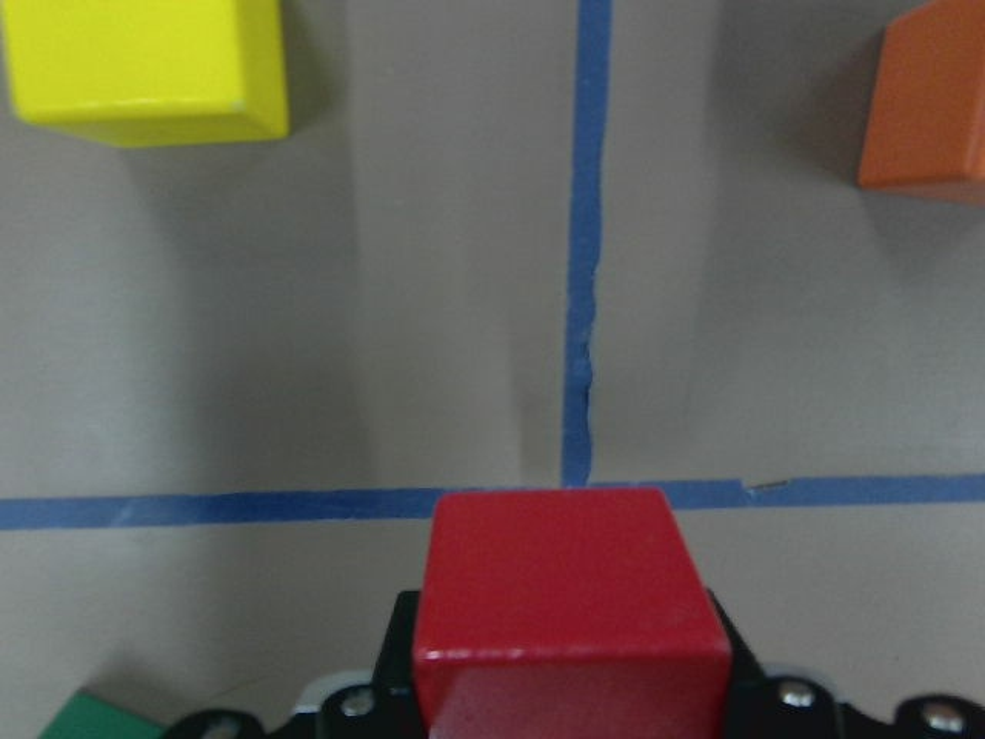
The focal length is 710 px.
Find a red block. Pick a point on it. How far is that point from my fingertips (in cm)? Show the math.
Where the fingertips would meet: pixel (551, 628), depth ≈ 16.0 cm
Red block: pixel (570, 624), depth ≈ 11.7 cm
Forward = object depth − fingertip depth = 11.7 − 16.0 = -4.3 cm
Right of the fingertips ≈ 0.0 cm
Down from the fingertips ≈ -1.6 cm
Straight-line distance = √(forward² + right² + down²) = √((-4.3)² + 0.0² + (-1.6)²) = 4.6 cm
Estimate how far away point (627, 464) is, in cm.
22.5
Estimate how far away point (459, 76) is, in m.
0.200
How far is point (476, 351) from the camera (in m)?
0.215
